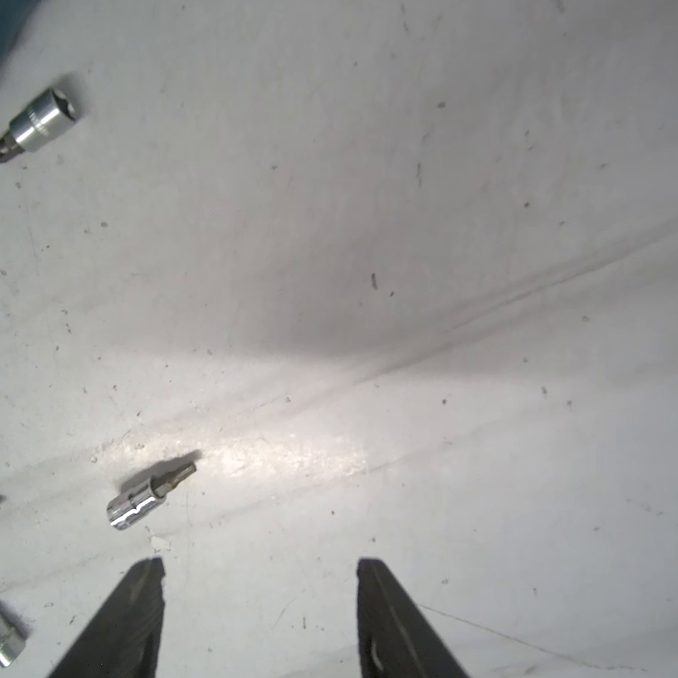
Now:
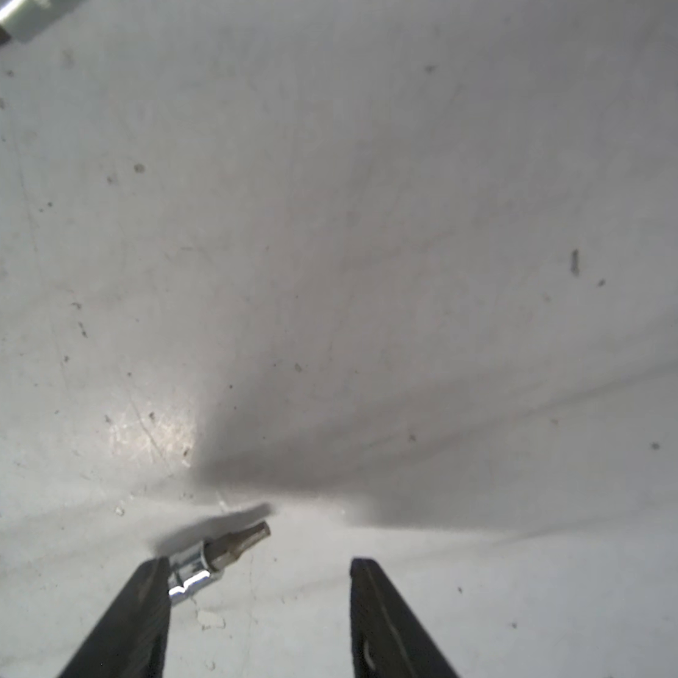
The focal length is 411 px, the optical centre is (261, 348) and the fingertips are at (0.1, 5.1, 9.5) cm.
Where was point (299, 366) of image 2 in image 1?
[210, 351]
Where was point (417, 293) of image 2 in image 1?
[280, 302]
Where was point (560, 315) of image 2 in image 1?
[370, 315]
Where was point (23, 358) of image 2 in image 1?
[28, 348]
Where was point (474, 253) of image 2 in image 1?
[312, 276]
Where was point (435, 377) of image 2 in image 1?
[297, 357]
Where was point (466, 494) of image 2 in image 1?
[327, 439]
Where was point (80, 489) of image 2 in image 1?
[65, 443]
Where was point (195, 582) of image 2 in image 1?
[145, 505]
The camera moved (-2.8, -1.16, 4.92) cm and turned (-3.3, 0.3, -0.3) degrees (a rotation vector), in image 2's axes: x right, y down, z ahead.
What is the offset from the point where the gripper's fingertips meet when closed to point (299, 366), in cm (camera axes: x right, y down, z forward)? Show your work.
Same point in image 1: (210, 351)
Lens distortion: small
Corrected for the turn = (210, 351) rotated by (3.3, -0.3, 0.3) degrees = (208, 327)
Shift in x = 208 − 299 = -91 px
Pixels from centre = 208 − 261 = -53 px
Depth = (focal length × move right − pixels from centre × move ahead) / shift = (411 × (-2.8) − (-53) × 4.92) / (-91) = (-1150.8 − (-260.76)) / (-91) = -890.04 / (-91) = 9.8 cm
Right of the camera = (x − centre x) × depth / focal length = (299 − 261) × 9.8 / 411 = 0.9 cm
Down from the camera = (y − centre y) × depth / focal length = (366 − 348) × 9.8 / 411 = 0.4 cm
Offset = (right, down, depth) − fingertips = (0.9, 0.4, 9.8) − (0.1, 5.1, 9.5) = (0.8, -4.7, 0.3) cm
Would closing now pinch that exact spot? no
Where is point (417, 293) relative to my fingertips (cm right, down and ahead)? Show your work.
Same point in image 1: (280, 302)
Lens distortion: small
Corrected for the turn = (280, 302) rotated by (3.3, -0.3, 0.3) degrees = (278, 278)
Shift in x = 278 − 417 = -139 px
Pixels from centre = 278 − 261 = 17 px
Depth = (focal length × move right − pixels from centre × move ahead) / shift = (411 × (-2.8) − 17 × 4.92) / (-139) = (-1150.8 − 83.64) / (-139) = -1234.44 / (-139) = 8.9 cm
Right of the camera = (x − centre x) × depth / focal length = (417 − 261) × 8.9 / 411 = 3.4 cm
Down from the camera = (y − centre y) × depth / focal length = (293 − 348) × 8.9 / 411 = -1.2 cm
Offset = (right, down, depth) − fingertips = (3.4, -1.2, 8.9) − (0.1, 5.1, 9.5) = (3.3, -6.3, -0.6) cm
Would closing now pinch that exact spot? no
